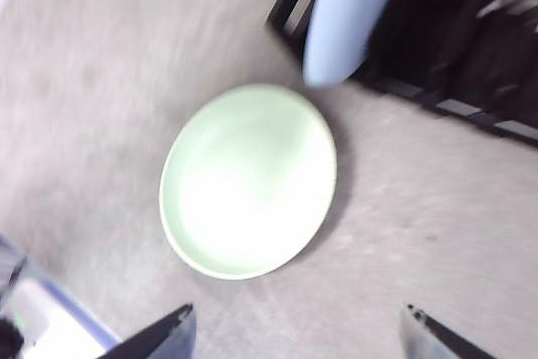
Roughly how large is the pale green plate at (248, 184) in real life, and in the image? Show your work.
Real size ~ 20.1 cm
Opposite edges: (203, 272), (292, 93)
Apparent size = sqrt((292 - 203)**2 + (272 - 93)**2) = 200 px
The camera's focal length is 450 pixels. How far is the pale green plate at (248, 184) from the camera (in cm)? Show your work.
Distance = focal length * real size / apparent size = 450 * 20.1 / 200 = 45.2 cm
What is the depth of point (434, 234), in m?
0.395
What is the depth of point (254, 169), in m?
0.481
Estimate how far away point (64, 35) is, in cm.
64.5
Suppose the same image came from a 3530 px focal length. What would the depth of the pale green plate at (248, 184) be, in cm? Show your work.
Distance = focal length * real size / apparent size = 3530 * 20.1 / 200 = 354.8 cm
